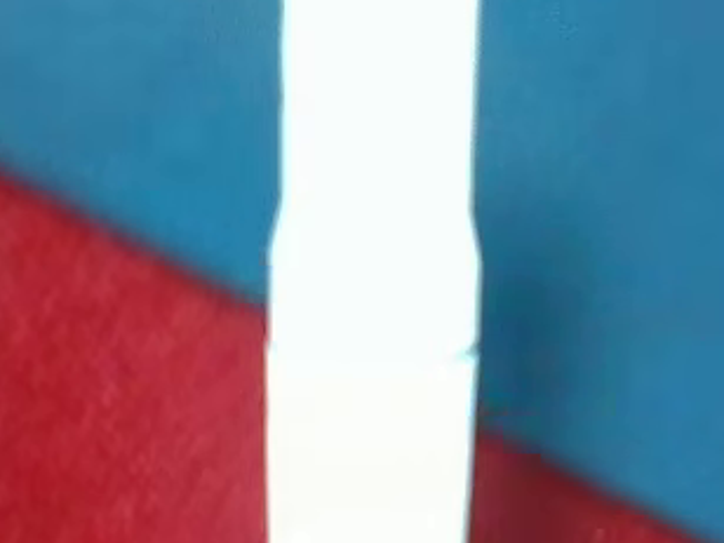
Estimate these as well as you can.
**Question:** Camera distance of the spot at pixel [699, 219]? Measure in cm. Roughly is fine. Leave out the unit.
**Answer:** 20

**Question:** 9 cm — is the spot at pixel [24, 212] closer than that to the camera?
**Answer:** no

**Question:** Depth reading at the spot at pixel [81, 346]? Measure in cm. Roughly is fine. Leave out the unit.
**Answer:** 21

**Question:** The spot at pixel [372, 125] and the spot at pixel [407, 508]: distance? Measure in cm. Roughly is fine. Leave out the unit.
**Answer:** 3

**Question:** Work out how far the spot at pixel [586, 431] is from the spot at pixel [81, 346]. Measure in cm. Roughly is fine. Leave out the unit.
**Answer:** 8

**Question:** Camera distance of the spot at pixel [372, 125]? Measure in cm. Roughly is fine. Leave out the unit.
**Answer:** 10

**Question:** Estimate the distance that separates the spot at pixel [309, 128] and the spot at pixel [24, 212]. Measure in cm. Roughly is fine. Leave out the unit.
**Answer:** 11

